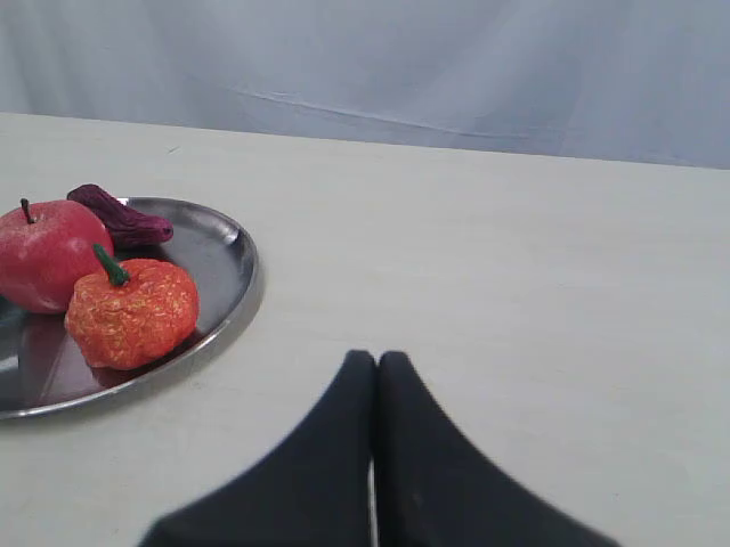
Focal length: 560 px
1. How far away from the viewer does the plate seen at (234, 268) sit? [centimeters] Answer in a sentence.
From the viewpoint of this photo, the plate seen at (234, 268) is 44.5 centimeters away.
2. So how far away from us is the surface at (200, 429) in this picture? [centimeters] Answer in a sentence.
The estimated depth of the surface at (200, 429) from the camera is 32.5 centimeters.
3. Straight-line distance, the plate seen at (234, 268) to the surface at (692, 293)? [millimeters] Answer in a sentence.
The 3D distance between the plate seen at (234, 268) and the surface at (692, 293) comes to 351 millimeters.
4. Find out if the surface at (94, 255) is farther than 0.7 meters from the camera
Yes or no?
No
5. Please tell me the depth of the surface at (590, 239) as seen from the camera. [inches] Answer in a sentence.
The range from the camera to the surface at (590, 239) is 19.6 inches.
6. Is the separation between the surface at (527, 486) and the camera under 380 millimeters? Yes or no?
Yes
